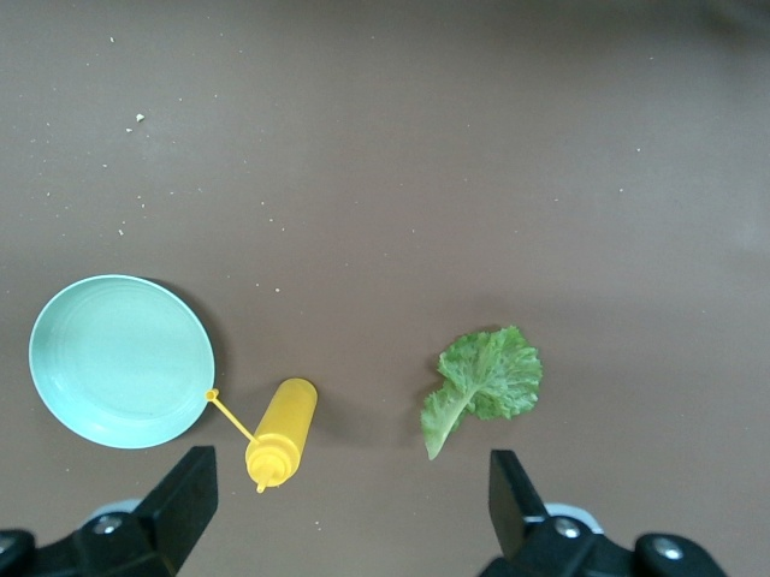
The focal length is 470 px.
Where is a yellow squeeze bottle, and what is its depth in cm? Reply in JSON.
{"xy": [277, 444], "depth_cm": 39.5}
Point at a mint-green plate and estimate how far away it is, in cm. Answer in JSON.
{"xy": [122, 357], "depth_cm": 52.1}
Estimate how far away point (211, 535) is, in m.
0.571
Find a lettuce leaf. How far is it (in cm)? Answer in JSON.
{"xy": [490, 369], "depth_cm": 52.3}
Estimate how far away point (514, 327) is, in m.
0.521
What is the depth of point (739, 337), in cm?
54.0
